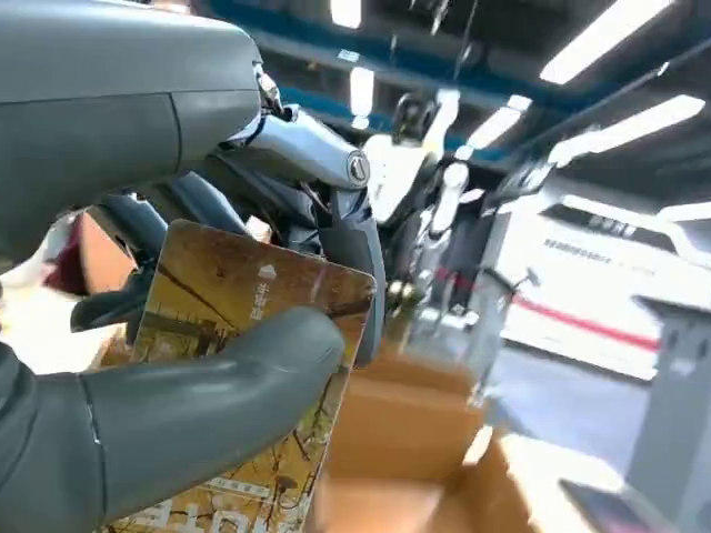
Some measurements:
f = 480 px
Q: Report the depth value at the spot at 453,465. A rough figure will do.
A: 275 mm
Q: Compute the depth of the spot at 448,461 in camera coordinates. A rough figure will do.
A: 274 mm
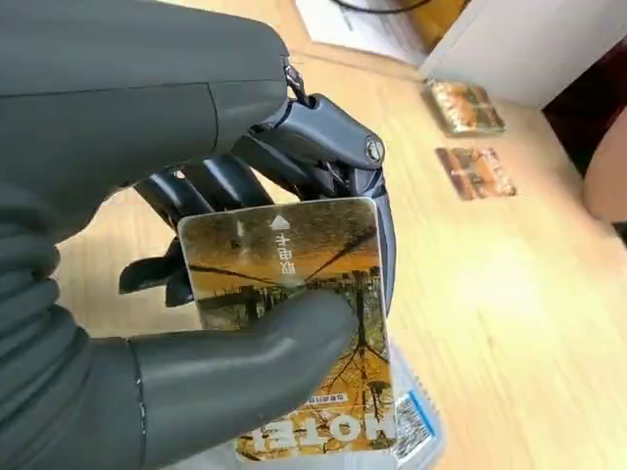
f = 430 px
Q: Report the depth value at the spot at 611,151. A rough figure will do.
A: 371 mm
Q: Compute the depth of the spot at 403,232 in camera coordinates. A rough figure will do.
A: 256 mm
